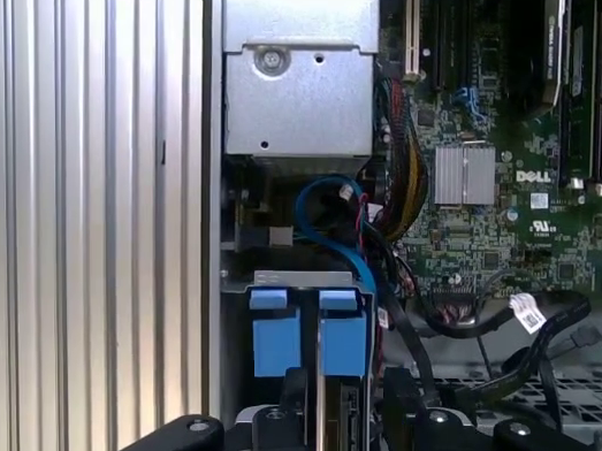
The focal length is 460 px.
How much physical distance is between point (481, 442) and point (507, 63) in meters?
0.304

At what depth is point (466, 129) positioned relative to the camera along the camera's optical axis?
334mm

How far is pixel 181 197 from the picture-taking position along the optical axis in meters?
0.364

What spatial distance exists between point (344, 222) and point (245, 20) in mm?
123

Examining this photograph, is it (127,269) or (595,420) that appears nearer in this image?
(595,420)

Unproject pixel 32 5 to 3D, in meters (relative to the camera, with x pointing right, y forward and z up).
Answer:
(-0.209, 0.364, 0.172)

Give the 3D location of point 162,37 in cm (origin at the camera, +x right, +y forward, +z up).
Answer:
(-10.9, 36.5, 14.8)

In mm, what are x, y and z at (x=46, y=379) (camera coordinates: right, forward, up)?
(-205, 363, -124)

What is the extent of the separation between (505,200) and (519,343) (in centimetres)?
11.2

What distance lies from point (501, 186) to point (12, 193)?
0.378 metres

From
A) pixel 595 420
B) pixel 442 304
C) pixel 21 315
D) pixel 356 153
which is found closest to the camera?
pixel 356 153

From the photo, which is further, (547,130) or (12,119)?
(12,119)

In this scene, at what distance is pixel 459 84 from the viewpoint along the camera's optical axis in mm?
335

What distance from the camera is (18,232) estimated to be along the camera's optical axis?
362mm

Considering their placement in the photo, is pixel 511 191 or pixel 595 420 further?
pixel 511 191

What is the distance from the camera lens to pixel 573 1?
0.317 m

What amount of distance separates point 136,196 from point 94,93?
0.087 m

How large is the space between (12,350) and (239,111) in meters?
0.308

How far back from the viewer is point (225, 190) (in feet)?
0.675

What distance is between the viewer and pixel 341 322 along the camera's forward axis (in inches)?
8.01

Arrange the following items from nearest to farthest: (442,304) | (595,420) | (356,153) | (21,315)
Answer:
(356,153) < (595,420) < (442,304) < (21,315)

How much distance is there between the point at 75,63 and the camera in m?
0.364

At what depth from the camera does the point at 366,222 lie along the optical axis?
26.0 centimetres
